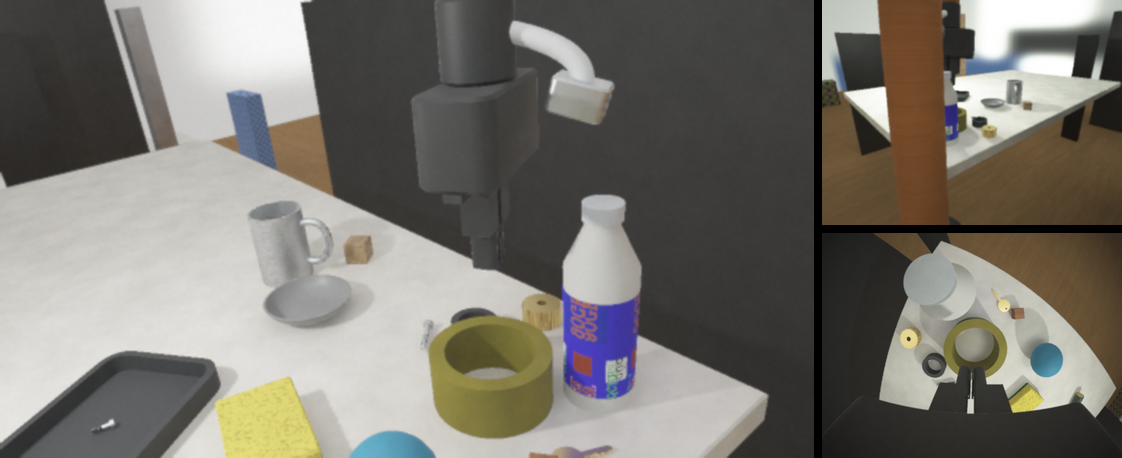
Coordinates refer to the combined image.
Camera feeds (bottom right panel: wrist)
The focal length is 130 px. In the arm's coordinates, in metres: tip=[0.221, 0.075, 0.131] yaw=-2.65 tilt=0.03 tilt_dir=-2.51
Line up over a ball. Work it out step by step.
Ball: at (1046, 360)
Going straight down, the gripper lands at: (970, 342)
Offset right in the picture ≈ 0.130 m
Offset up in the picture ≈ -0.011 m
Picture right, in the arm's axes = (cos(yaw), sin(yaw)) = (cos(-2.65), sin(-2.65)) = (-0.882, -0.472)
Picture up, in the arm's axes = (-sin(yaw), cos(yaw)) = (0.472, -0.882)
Move = offset right × picture right + offset up × picture up = 0.130 × (-0.882, -0.472) + (-0.011) × (0.472, -0.882) = (-0.120, -0.052) m
Target = tip + move = (0.221, 0.075) + (-0.120, -0.052) = (0.101, 0.023) m
Distance to move = √((-0.120)² + (-0.052)²) = 0.131 m
Already lined up (within 0.02 m)? 0.131 ≥ 0.02, so no
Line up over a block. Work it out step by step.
Block: at (1017, 313)
Going straight down, the gripper lands at: (970, 342)
Offset right in the picture ≈ 0.081 m
Offset up in the picture ≈ 0.062 m
Picture right, in the arm's axes = (cos(yaw), sin(yaw)) = (cos(-2.65), sin(-2.65)) = (-0.882, -0.472)
Picture up, in the arm's axes = (-sin(yaw), cos(yaw)) = (0.472, -0.882)
Move = offset right × picture right + offset up × picture up = 0.081 × (-0.882, -0.472) + 0.062 × (0.472, -0.882) = (-0.042, -0.093) m
Target = tip + move = (0.221, 0.075) + (-0.042, -0.093) = (0.179, -0.018) m
Distance to move = √((-0.042)² + (-0.093)²) = 0.102 m
Already lined up (within 0.02 m)? 0.102 ≥ 0.02, so no
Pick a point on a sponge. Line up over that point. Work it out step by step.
Sponge: at (1025, 399)
Going straight down, the gripper lands at: (970, 342)
Offset right in the picture ≈ 0.127 m
Offset up in the picture ≈ -0.121 m
Picture right, in the arm's axes = (cos(yaw), sin(yaw)) = (cos(-2.65), sin(-2.65)) = (-0.882, -0.472)
Picture up, in the arm's axes = (-sin(yaw), cos(yaw)) = (0.472, -0.882)
Move = offset right × picture right + offset up × picture up = 0.127 × (-0.882, -0.472) + (-0.121) × (0.472, -0.882) = (-0.169, 0.047) m
Target = tip + move = (0.221, 0.075) + (-0.169, 0.047) = (0.052, 0.122) m
Distance to move = √((-0.169)² + 0.047²) = 0.175 m
Already lined up (within 0.02 m)? 0.175 ≥ 0.02, so no
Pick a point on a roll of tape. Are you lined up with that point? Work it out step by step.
Roll of tape: at (987, 363)
Going straight down, the gripper lands at: (970, 342)
Offset right in the picture ≈ 0.031 m
Offset up in the picture ≈ -0.031 m
Picture right, in the arm's axes = (cos(yaw), sin(yaw)) = (cos(-2.65), sin(-2.65)) = (-0.882, -0.472)
Picture up, in the arm's axes = (-sin(yaw), cos(yaw)) = (0.472, -0.882)
Move = offset right × picture right + offset up × picture up = 0.031 × (-0.882, -0.472) + (-0.031) × (0.472, -0.882) = (-0.042, 0.013) m
Target = tip + move = (0.221, 0.075) + (-0.042, 0.013) = (0.179, 0.088) m
Distance to move = √((-0.042)² + 0.013²) = 0.044 m
Lined up (within 0.02 m)? 0.044 ≥ 0.02, so no
